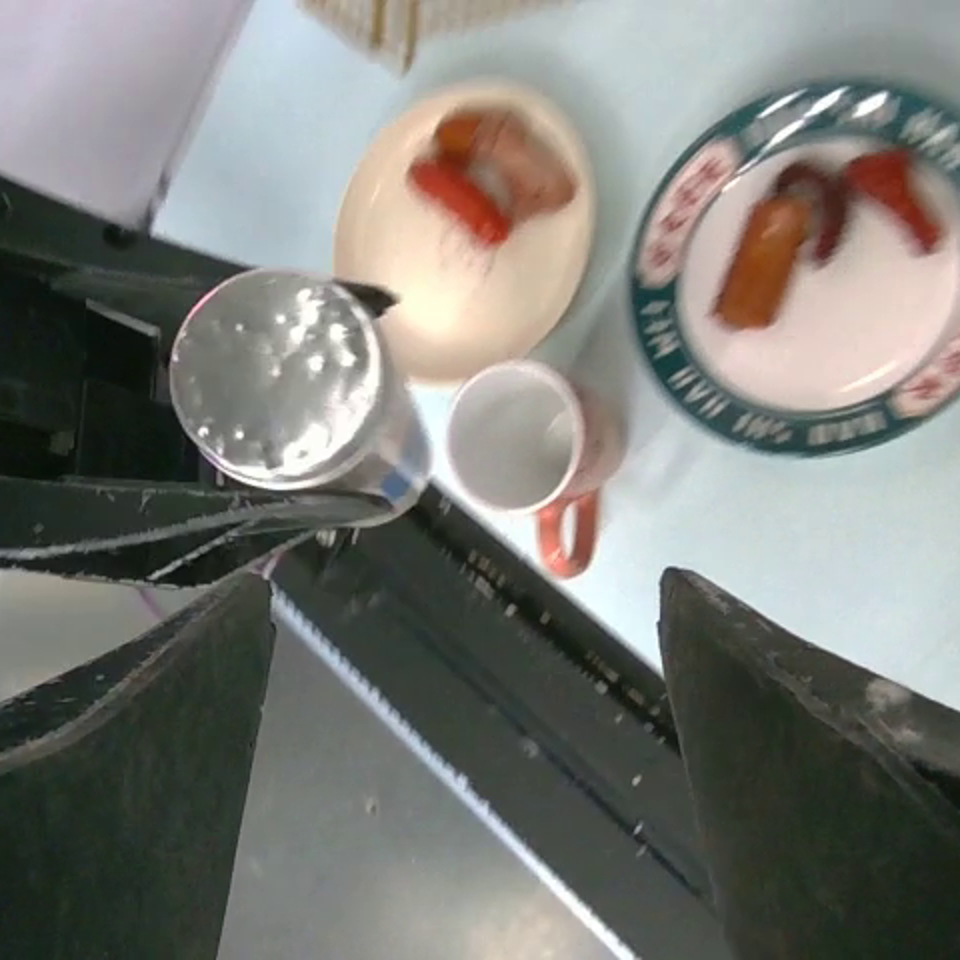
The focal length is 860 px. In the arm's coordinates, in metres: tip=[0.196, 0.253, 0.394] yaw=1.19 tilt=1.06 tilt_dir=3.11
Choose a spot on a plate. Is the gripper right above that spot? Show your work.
Plate: pixel (823, 385)
Spot straight below the gripper: (820, 559)
Error right in the picture ≈ 0.006 m
Error up in the picture ≈ 0.095 m
Picture right, in the arm's axes = (cos(yaw), sin(yaw)) = (cos(1.19), sin(1.19)) = (0.372, 0.928)
Picture up, in the arm's axes = (-sin(yaw), cos(yaw)) = (-0.928, 0.372)
Move = error right · picture right + error up · picture up = 0.006 · (0.372, 0.928) + 0.095 · (-0.928, 0.372) = (-0.086, 0.041) m
Goal = tip + move = (0.196, 0.253) + (-0.086, 0.041) = (0.110, 0.294) m
Distance to move = √((-0.086)² + 0.041²) = 0.095 m
Lined up (within 0.02 m)? 0.095 ≥ 0.02, so no
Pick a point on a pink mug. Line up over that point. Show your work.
Pink mug: pixel (533, 435)
Spot straight below the gripper: (820, 559)
Error right in the picture ≈ -0.142 m
Error up in the picture ≈ 0.070 m
Picture right, in the arm's axes = (cos(yaw), sin(yaw)) = (cos(1.19), sin(1.19)) = (0.372, 0.928)
Picture up, in the arm's axes = (-sin(yaw), cos(yaw)) = (-0.928, 0.372)
Move = error right · picture right + error up · picture up = -0.142 · (0.372, 0.928) + 0.070 · (-0.928, 0.372) = (-0.118, -0.106) m
Goal = tip + move = (0.196, 0.253) + (-0.118, -0.106) = (0.078, 0.147) m
Distance to move = √((-0.118)² + (-0.106)²) = 0.159 m
Lined up already (within 0.02 m)? 0.159 ≥ 0.02, so no
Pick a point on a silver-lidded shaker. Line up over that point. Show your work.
Silver-lidded shaker: pixel (293, 401)
Spot straight below the gripper: (820, 559)
Error right in the picture ≈ -0.074 m
Error up in the picture ≈ 0.044 m
Picture right, in the arm's axes = (cos(yaw), sin(yaw)) = (cos(1.19), sin(1.19)) = (0.372, 0.928)
Picture up, in the arm's axes = (-sin(yaw), cos(yaw)) = (-0.928, 0.372)
Move = error right · picture right + error up · picture up = -0.074 · (0.372, 0.928) + 0.044 · (-0.928, 0.372) = (-0.068, -0.052) m
Goal = tip + move = (0.196, 0.253) + (-0.068, -0.052) = (0.128, 0.201) m
Distance to move = √((-0.068)² + (-0.052)²) = 0.086 m
Lined up already (within 0.02 m)? 0.086 ≥ 0.02, so no
